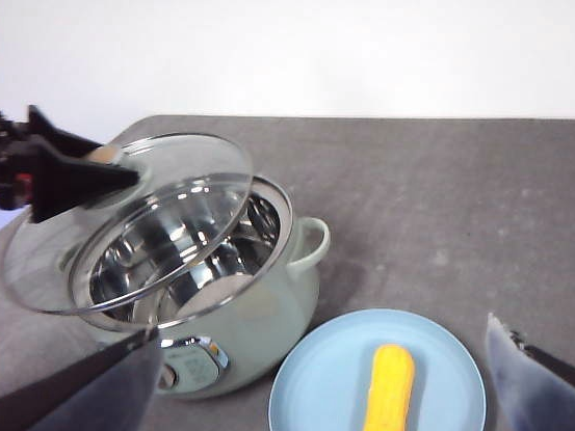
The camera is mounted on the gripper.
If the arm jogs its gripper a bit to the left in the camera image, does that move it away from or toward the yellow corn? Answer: away from
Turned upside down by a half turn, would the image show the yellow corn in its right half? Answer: no
